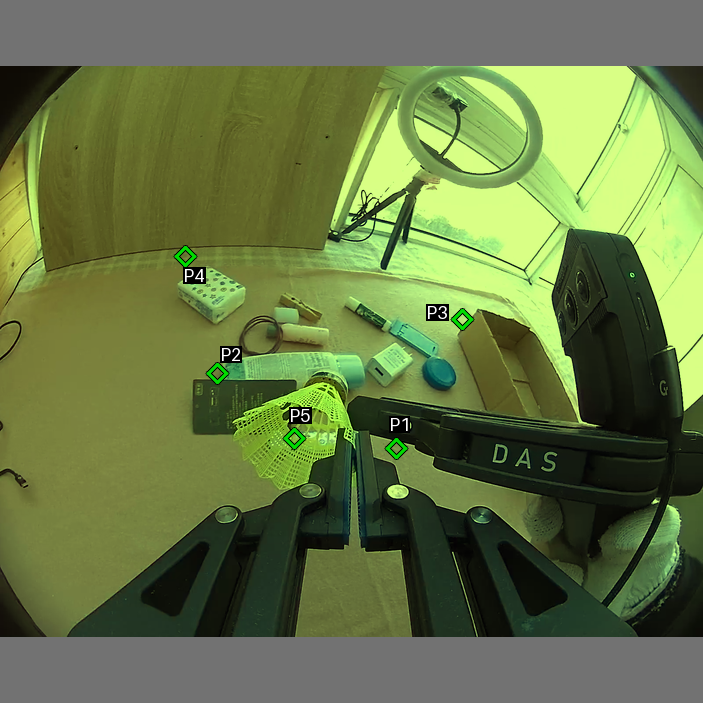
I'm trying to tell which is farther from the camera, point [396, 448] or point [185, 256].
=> point [185, 256]
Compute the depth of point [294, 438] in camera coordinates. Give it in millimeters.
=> approx. 141 millimetres
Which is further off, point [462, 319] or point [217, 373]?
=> point [462, 319]
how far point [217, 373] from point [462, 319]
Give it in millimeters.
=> approx. 443 millimetres
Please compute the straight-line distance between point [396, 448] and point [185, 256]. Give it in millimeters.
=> approx. 419 millimetres
